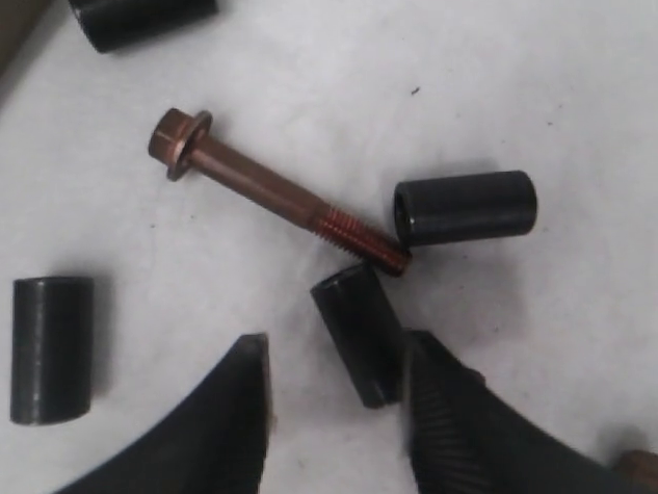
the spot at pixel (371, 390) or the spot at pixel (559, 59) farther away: the spot at pixel (559, 59)
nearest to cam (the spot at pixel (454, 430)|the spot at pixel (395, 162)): the spot at pixel (454, 430)
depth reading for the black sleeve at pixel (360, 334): 127 mm
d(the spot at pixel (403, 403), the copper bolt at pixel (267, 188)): 60 mm
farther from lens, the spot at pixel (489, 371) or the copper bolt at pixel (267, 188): the spot at pixel (489, 371)
